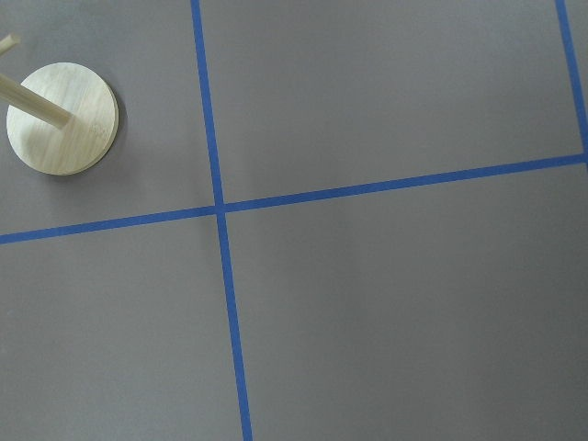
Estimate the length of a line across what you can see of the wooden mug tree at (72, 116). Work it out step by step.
Physical span ≈ 13.0 cm
Edge pixels: (7, 129), (117, 108)
Span in pixels = √((117 - 7)² + (129 - 108)²) = 112 px
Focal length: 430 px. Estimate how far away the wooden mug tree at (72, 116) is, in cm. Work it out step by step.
Depth = focal length · physical span / span in pixels = 430 · 13.0 / 112 = 49.9 cm
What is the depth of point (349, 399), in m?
0.45
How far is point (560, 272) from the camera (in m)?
0.45
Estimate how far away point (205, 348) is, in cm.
46.3
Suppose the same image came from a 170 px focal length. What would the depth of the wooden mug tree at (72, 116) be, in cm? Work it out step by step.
Depth = focal length · physical span / span in pixels = 170 · 13.0 / 112 = 19.7 cm
